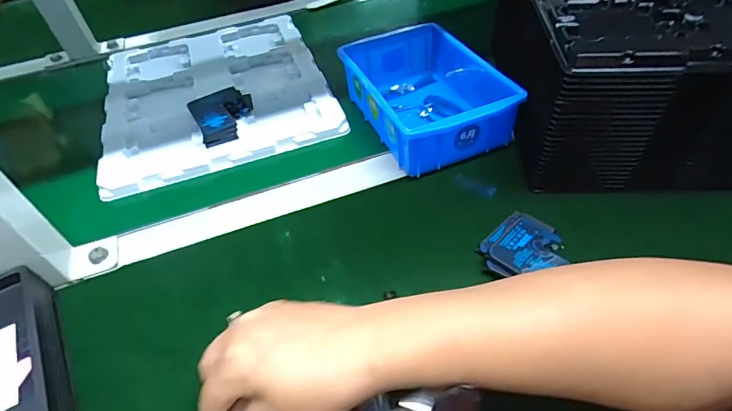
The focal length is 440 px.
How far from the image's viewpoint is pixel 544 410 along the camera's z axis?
0.938 ft

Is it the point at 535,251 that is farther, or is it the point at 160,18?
the point at 160,18

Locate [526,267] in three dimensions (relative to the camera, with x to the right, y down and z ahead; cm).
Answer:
(12.8, 5.0, 34.9)

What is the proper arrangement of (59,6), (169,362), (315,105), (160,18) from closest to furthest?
(169,362) → (315,105) → (59,6) → (160,18)

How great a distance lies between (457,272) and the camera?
0.370 m

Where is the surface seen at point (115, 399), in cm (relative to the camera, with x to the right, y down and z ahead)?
(-18.5, 14.3, 32.3)

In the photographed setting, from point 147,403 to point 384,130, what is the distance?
32.7 centimetres

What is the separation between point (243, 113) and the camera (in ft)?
1.741

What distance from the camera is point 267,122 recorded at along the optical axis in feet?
1.760

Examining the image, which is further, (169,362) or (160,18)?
(160,18)

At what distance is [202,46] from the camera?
2.231 ft

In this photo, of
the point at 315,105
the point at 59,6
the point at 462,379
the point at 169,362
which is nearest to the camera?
the point at 462,379

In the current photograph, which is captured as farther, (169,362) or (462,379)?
(169,362)

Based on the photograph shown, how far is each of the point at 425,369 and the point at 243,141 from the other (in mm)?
362

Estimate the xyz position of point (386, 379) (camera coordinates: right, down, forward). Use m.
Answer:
(0.010, 0.088, 0.221)

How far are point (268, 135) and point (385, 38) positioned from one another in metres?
0.190

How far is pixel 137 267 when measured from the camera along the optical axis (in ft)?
1.326

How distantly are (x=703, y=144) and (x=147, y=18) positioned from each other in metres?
0.824

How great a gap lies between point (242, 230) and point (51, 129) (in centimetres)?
110.5

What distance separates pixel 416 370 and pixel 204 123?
15.10 inches

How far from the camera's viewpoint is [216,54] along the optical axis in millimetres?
666

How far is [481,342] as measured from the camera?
0.234m

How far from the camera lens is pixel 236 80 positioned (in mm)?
610
